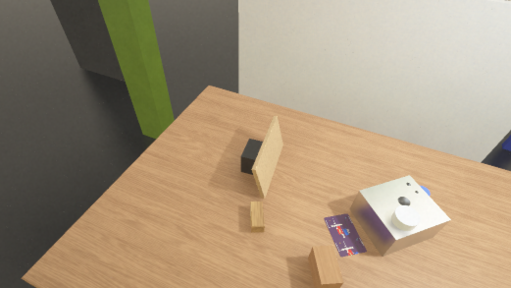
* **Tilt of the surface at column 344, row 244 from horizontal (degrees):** 0
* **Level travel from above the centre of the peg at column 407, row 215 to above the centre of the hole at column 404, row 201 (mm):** 45
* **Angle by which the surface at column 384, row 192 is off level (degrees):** 0
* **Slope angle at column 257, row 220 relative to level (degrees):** 1
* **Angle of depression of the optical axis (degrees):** 44
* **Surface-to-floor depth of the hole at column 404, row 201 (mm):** 17
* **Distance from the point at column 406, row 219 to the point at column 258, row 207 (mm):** 264
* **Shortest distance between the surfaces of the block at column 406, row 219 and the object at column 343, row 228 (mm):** 10
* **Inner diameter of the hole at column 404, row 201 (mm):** 23
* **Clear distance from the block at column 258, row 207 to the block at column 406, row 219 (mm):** 184
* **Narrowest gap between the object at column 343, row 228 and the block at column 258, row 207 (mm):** 124
